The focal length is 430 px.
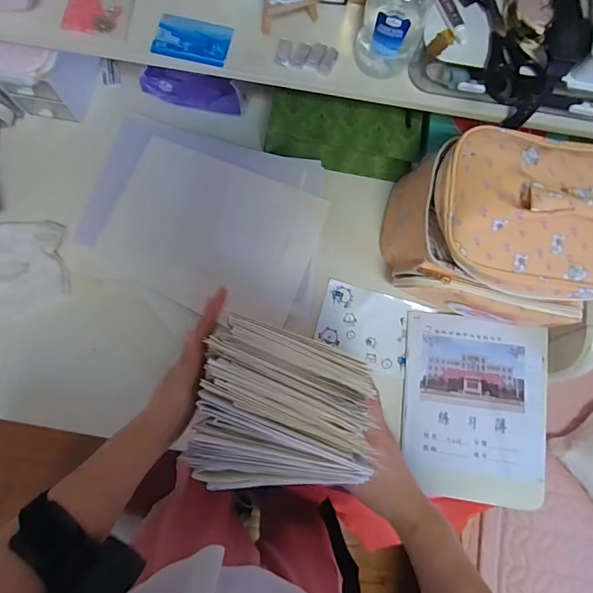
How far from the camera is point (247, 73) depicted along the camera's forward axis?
46.8cm

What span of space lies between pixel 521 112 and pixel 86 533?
1.840ft

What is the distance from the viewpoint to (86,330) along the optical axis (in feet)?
1.807

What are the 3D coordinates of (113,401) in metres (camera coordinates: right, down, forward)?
(-0.232, 0.132, 0.544)

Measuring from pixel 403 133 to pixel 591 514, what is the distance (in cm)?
73.7

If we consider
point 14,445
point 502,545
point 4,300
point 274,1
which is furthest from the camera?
point 14,445

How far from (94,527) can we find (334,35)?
20.91 inches

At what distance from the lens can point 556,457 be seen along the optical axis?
79.6 cm

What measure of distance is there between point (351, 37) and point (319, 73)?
6.0 cm

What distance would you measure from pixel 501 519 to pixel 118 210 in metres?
0.833

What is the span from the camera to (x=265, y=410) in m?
0.358

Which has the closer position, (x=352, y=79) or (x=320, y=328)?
(x=352, y=79)

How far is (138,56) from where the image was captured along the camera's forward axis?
18.06 inches

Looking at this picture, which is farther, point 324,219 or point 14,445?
point 14,445

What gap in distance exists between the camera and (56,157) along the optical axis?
1.925 ft

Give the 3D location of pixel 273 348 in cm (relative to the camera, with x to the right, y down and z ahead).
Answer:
(-2.1, 4.3, 37.0)

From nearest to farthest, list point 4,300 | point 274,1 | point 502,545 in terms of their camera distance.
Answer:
point 274,1, point 4,300, point 502,545

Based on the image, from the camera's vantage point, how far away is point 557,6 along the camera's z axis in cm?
39.9

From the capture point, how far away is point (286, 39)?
46.5 cm

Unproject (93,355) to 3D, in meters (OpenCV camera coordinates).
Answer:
(-0.263, 0.075, 0.550)

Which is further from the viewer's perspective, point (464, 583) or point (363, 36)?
point (363, 36)

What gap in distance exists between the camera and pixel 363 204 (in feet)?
1.975

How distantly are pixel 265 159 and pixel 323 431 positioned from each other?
1.207 feet
